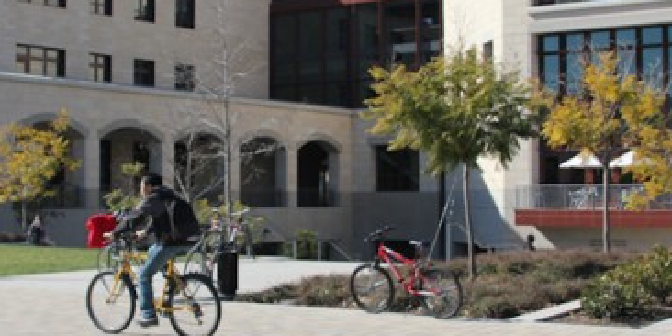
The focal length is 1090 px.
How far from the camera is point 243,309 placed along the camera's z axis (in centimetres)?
1542

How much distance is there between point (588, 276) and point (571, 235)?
934 inches

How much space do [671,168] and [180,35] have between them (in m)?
31.9

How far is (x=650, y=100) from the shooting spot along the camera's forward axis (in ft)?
92.0

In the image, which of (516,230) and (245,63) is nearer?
(516,230)

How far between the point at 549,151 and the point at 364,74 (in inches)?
540

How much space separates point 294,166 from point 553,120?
24.2 meters

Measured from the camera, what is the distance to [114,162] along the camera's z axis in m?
49.0

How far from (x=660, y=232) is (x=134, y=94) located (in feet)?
68.9

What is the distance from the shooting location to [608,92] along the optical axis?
27488 mm

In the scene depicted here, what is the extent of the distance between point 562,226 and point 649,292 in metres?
28.1

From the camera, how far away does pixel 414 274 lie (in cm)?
1457

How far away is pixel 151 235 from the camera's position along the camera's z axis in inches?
473

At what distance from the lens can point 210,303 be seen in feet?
40.5

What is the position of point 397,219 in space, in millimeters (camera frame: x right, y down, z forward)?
(2913, 2443, 52378)

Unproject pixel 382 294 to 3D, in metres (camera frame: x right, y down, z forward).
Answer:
(0.63, 1.73, 15.02)

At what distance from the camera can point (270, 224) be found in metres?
49.1

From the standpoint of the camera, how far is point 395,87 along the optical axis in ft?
66.8

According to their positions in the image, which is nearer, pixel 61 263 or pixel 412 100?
pixel 412 100

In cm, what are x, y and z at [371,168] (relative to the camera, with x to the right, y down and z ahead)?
(175, -1, 5414)

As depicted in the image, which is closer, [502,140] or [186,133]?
[502,140]

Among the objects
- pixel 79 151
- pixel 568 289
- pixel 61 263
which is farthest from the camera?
pixel 79 151

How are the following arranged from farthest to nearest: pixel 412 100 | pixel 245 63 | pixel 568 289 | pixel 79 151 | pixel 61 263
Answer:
pixel 245 63, pixel 79 151, pixel 61 263, pixel 412 100, pixel 568 289
